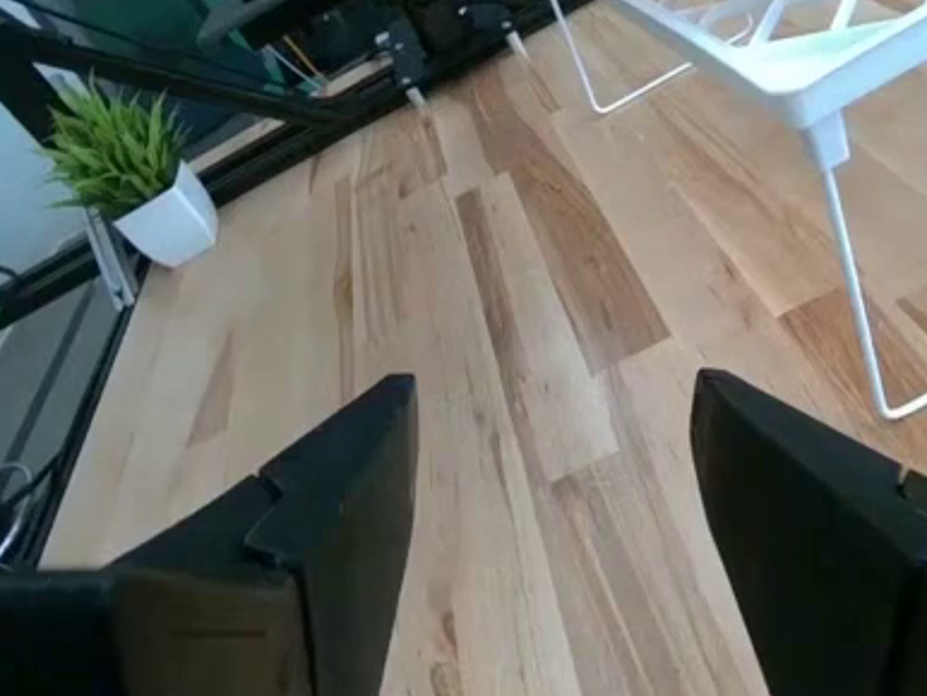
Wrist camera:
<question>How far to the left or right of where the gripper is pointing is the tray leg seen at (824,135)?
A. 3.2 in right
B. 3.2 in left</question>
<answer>A</answer>
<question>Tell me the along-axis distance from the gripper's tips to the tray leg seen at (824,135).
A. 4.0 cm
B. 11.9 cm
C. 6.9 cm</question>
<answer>B</answer>
